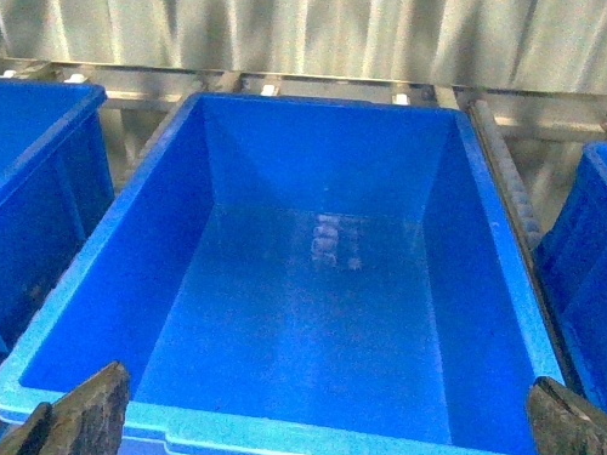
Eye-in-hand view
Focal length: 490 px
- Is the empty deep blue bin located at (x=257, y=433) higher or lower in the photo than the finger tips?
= Lower.
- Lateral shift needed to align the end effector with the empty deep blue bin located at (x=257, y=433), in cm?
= left 2
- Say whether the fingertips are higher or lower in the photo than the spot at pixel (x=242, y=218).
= Lower.
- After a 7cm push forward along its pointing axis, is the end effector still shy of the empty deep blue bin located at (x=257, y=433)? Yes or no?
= Yes.
